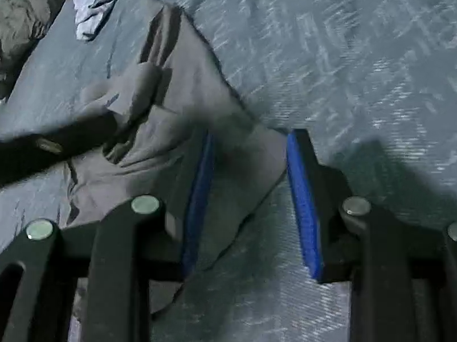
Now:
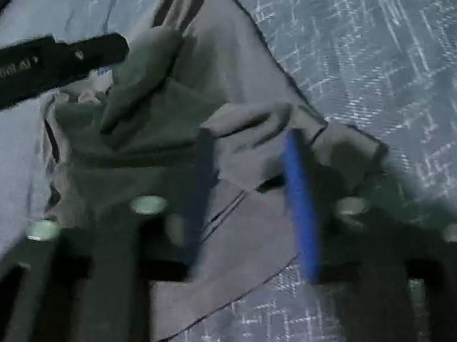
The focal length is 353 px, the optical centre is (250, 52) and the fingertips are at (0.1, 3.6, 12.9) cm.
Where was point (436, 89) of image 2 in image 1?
[336, 84]
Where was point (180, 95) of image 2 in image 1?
[161, 116]
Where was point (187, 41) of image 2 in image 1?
[165, 73]
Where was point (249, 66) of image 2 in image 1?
[208, 87]
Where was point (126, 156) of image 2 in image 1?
[124, 168]
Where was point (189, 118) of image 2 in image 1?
[168, 131]
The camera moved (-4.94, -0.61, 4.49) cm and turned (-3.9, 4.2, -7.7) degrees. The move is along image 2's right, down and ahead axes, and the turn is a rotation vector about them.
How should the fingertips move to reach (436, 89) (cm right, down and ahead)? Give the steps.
In image 1: (336, 84)
Lens distortion: too large to triangulate
Depth ≈ 13.2 cm
Right of the camera ≈ 7.7 cm
Down from the camera ≈ 1.5 cm
From the fingertips = (right, down, depth) − fingertips = (7.7, 1.5, 13.2) − (0.1, 3.6, 12.9) = (7.6, -2.1, 0.3) cm
Between the fingers? no
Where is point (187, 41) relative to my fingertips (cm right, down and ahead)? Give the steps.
In image 1: (165, 73)
Lens distortion: small
With the camera's turn undone = (165, 73) rotated by (3.9, -4.2, 7.7) degrees = (137, 36)
Disparity in x = 137 − 187 = -50 px
Pixels from centre = 137 − 250 = -113 px
Depth = (focal length × move right − pixels from centre × move ahead) ÷ disparity = (353 × (-4.94) − (-113) × 4.49) ÷ (-50) = (-1743.82 − (-507.37)) ÷ (-50) = -1236.45 ÷ (-50) = 24.7 cm
Right of the camera = (x − centre x) × depth ÷ focal length = (187 − 250) × 24.7 ÷ 353 = -4.4 cm
Down from the camera = (y − centre y) × depth ÷ focal length = (41 − 52) × 24.7 ÷ 353 = -0.8 cm
From the fingertips = (right, down, depth) − fingertips = (-4.4, -0.8, 24.7) − (0.1, 3.6, 12.9) = (-4.5, -4.4, 11.8) cm
Between the fingers? no
